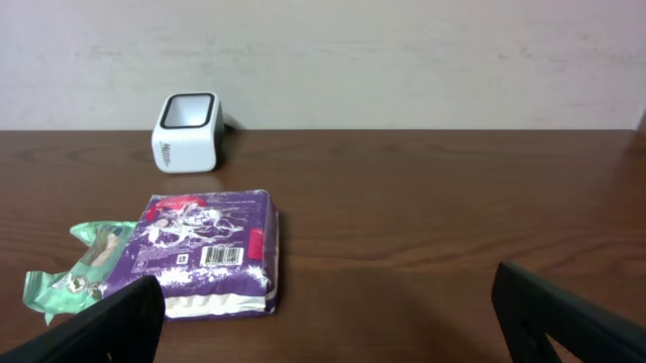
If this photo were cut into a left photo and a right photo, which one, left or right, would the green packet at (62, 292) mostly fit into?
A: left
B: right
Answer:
A
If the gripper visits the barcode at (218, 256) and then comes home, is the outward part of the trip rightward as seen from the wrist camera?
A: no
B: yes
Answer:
A
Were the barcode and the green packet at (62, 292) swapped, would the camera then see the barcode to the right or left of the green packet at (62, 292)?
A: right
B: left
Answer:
B
